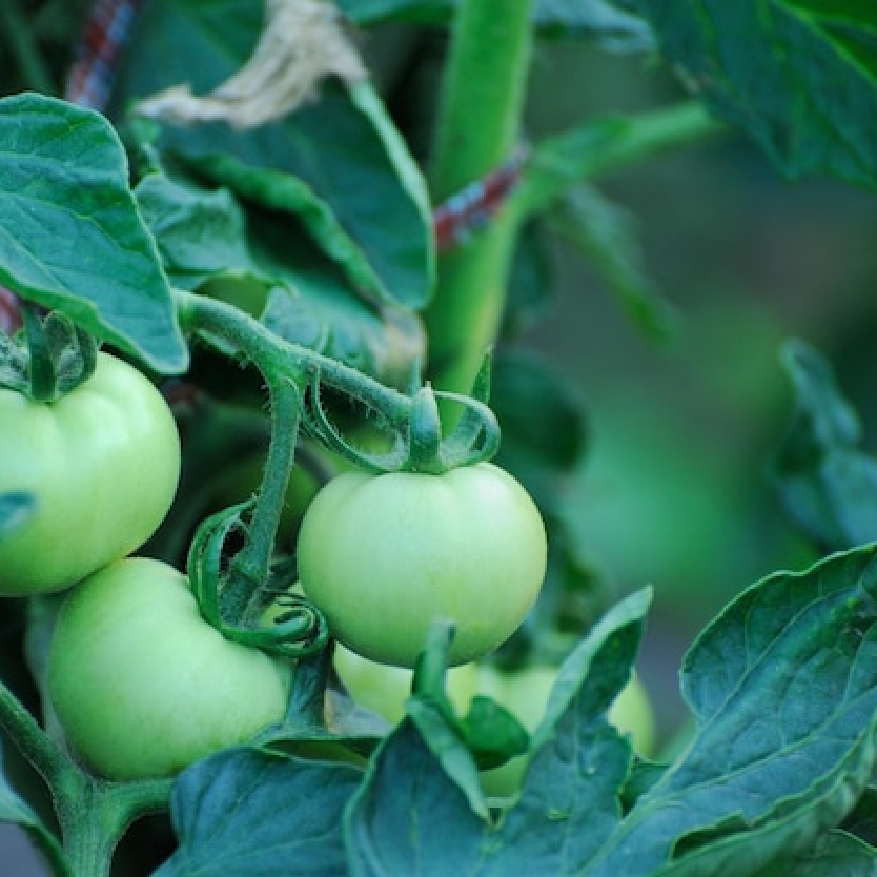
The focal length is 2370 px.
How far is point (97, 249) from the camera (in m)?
0.450
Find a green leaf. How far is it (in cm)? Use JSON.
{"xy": [28, 211], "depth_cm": 45.6}
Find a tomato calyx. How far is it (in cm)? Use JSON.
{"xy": [419, 430], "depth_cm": 46.9}
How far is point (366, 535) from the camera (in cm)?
46.5
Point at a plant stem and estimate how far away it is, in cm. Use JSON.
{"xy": [268, 499], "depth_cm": 47.9}
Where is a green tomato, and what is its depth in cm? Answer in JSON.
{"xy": [41, 457], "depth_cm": 45.8}
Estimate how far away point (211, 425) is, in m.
0.661
